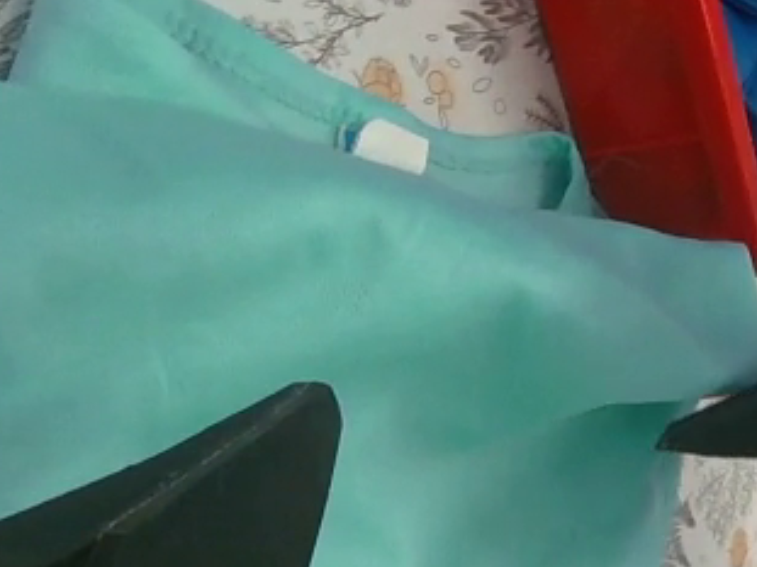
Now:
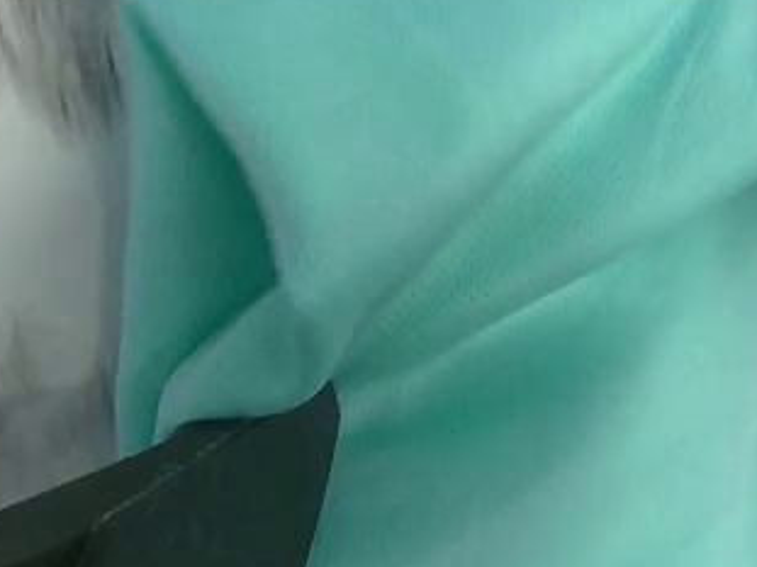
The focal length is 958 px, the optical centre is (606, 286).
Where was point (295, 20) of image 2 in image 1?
out of view
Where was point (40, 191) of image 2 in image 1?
out of view
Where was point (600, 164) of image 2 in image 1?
out of view
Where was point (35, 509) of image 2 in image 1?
on the gripper
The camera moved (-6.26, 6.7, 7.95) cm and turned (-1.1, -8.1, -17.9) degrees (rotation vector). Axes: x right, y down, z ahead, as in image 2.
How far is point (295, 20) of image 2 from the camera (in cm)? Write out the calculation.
Same point in image 1: out of view, so can't triangulate
Depth ≈ 12.9 cm
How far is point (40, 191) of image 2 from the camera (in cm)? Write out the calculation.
Same point in image 1: out of view, so can't triangulate
Depth ≈ 12.1 cm
